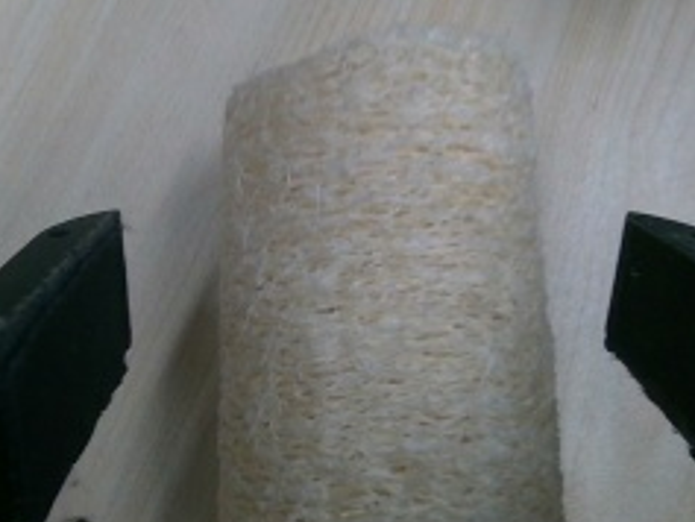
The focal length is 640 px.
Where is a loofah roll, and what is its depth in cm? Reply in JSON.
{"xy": [388, 444], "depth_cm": 7.1}
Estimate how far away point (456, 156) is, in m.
0.08
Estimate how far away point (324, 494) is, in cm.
7.2
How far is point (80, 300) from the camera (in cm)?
7.9
